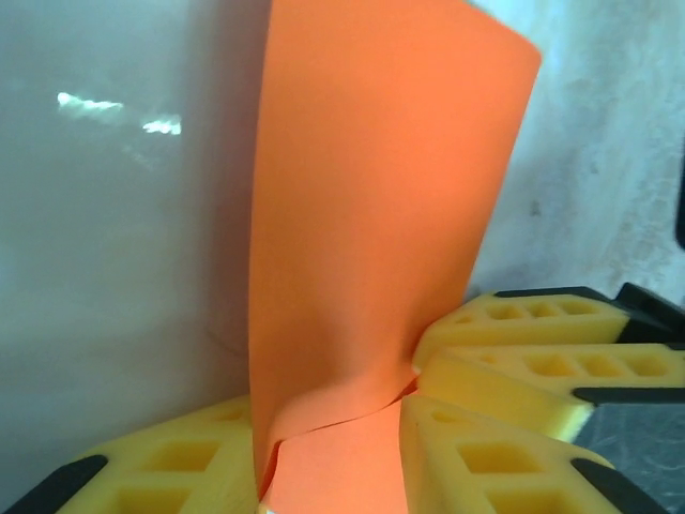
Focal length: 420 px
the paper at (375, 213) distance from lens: 10.0 centimeters.
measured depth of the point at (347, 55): 8.2 centimeters.
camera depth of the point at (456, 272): 13.2 centimeters.
